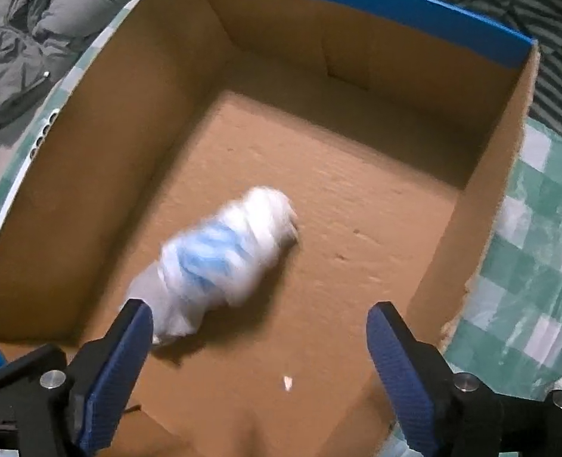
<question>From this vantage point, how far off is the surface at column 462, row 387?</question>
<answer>0.076 meters</answer>
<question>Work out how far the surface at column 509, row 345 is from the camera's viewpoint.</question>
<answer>0.202 meters</answer>
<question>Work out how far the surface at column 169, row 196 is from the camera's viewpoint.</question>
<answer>0.280 meters</answer>
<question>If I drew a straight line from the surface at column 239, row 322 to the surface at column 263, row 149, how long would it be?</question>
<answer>0.126 meters</answer>
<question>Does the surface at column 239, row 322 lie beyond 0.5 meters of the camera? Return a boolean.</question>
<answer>False</answer>
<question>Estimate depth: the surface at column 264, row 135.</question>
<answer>0.271 meters</answer>
